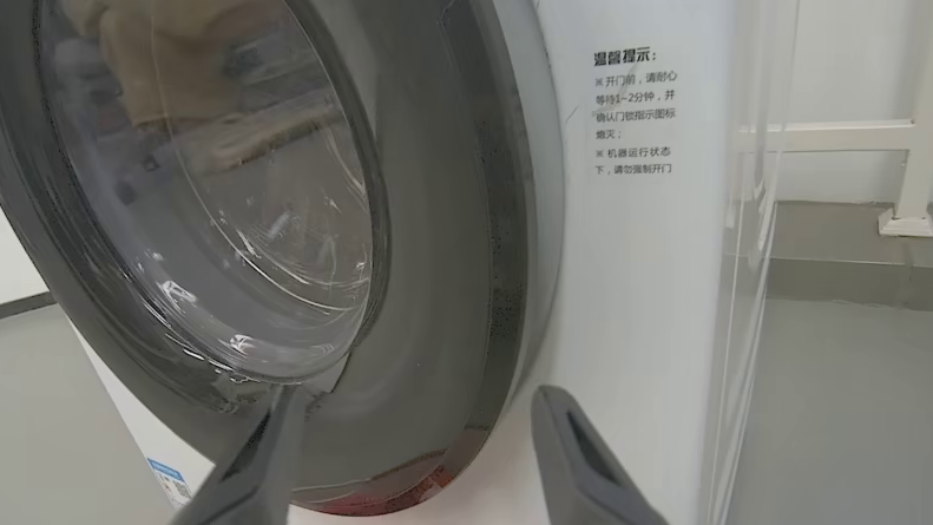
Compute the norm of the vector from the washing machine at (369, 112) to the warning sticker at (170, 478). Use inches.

That's roughly 24 inches.

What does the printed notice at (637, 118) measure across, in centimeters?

I'd estimate 3 centimeters.

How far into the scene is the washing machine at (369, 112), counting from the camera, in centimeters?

About 24 centimeters from the camera.

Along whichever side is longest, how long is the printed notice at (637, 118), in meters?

Around 0.05 meters, longest side.

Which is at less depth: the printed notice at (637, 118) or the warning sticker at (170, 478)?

Pretty sure it's the printed notice.

